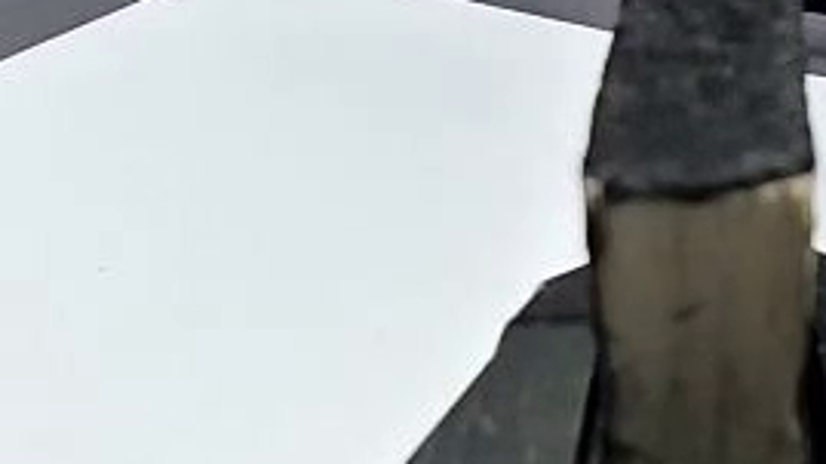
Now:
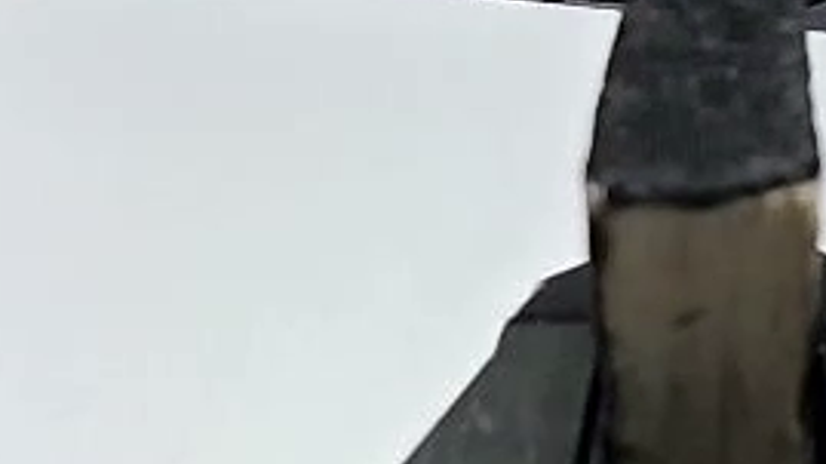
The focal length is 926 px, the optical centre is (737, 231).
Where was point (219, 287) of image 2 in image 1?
hidden
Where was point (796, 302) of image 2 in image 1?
on the gripper
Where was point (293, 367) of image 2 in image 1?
out of view
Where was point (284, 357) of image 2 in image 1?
out of view
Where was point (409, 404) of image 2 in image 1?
out of view
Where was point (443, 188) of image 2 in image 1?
hidden
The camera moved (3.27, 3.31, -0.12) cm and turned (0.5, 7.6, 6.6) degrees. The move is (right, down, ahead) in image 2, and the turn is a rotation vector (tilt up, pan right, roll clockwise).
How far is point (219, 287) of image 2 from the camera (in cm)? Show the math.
In image 1: hidden, so can't triangulate
Depth by eye: about 22.8 cm
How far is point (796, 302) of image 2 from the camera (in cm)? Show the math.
In image 1: it moves with the camera, so can't triangulate
Depth by eye: about 5.7 cm
